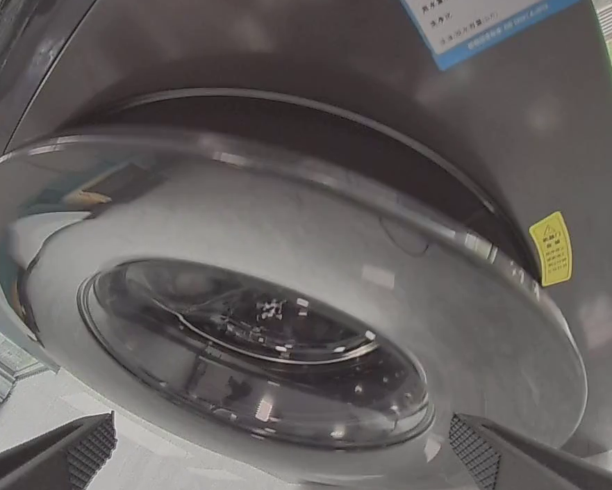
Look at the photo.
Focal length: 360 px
The camera sees the spot at pixel (124, 4) at a depth of 4.8 in.
In the comparison between the spot at pixel (508, 110) and the spot at pixel (601, 231), the closer to the camera is the spot at pixel (508, 110).
Measured from the camera, the farther of the spot at pixel (89, 355) and the spot at pixel (393, 78) is the spot at pixel (89, 355).
The real-world distance between the spot at pixel (241, 124) and the spot at pixel (508, 110) is approximately 4.6 in.
The distance from the camera to the spot at pixel (123, 94) is 6.0 in.
